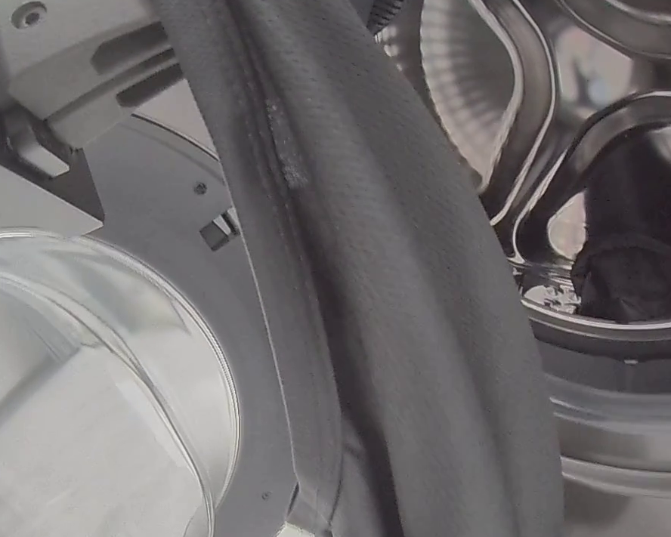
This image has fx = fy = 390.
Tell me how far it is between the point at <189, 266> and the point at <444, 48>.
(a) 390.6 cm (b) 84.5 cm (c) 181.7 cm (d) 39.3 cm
d
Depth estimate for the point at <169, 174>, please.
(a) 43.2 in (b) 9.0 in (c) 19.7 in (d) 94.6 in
b
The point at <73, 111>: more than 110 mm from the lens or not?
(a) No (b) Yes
a
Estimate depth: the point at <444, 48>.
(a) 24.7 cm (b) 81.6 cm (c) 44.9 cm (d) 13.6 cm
c
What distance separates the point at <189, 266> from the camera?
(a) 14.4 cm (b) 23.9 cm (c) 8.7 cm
b
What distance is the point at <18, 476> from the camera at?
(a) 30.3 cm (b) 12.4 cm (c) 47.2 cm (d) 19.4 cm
d
